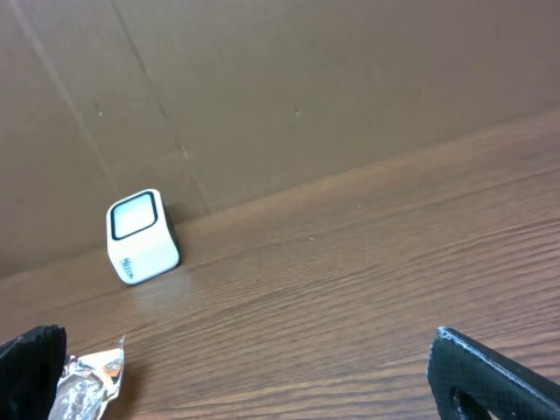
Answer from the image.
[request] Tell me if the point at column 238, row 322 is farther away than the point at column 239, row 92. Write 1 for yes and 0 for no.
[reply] 0
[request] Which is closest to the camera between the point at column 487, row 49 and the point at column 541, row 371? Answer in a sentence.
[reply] Between the point at column 487, row 49 and the point at column 541, row 371, the one closer to the camera is the point at column 541, row 371.
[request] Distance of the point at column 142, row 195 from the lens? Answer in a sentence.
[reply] The point at column 142, row 195 sits 22.4 inches from the camera.
